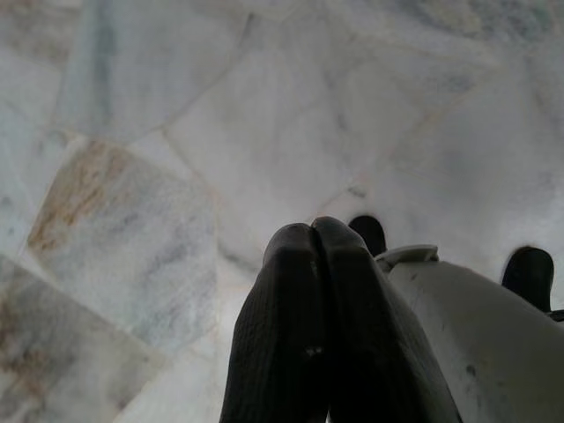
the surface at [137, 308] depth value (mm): 704
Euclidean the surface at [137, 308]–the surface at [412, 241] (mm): 541
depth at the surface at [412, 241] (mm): 629
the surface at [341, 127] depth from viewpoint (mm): 644
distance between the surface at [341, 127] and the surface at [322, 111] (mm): 46
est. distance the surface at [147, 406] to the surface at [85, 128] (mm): 570
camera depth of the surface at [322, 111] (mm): 649
